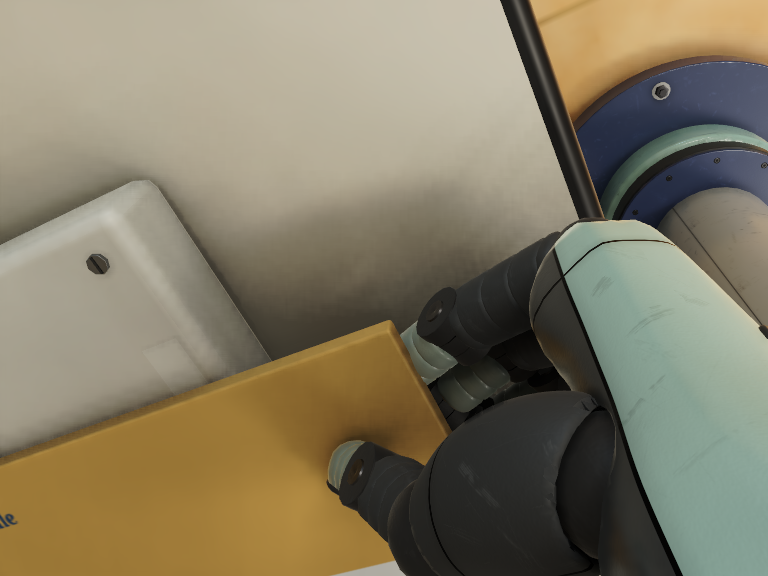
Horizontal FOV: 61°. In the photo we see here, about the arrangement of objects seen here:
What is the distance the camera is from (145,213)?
0.18m

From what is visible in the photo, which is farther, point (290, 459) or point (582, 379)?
point (290, 459)

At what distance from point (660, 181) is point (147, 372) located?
891mm

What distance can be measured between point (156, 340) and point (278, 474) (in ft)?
0.18

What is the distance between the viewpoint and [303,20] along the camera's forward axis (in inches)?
6.60

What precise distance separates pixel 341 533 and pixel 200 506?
4.5cm

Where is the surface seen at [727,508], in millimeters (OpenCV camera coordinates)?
(38, 24, 72)

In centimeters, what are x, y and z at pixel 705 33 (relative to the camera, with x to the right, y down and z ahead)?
(47.2, -37.4, 96.0)

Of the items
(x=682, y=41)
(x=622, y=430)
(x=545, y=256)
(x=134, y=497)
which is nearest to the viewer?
(x=622, y=430)

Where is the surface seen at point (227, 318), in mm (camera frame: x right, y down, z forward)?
(-48, 9, 201)

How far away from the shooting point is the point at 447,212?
0.624ft

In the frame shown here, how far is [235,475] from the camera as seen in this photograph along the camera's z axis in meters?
0.20

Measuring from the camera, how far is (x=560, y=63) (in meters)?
1.00

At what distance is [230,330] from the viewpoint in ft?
0.66

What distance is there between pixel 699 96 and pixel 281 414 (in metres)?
0.97

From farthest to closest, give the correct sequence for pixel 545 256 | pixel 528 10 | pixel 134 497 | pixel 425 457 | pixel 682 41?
pixel 682 41, pixel 134 497, pixel 425 457, pixel 528 10, pixel 545 256

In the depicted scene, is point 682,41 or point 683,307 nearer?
point 683,307

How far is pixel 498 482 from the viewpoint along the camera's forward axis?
100 mm

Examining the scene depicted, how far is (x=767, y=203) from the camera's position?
93.4 centimetres

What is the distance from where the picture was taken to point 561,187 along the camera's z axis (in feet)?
0.60

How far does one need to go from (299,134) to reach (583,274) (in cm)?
9.6

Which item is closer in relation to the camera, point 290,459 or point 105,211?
point 105,211
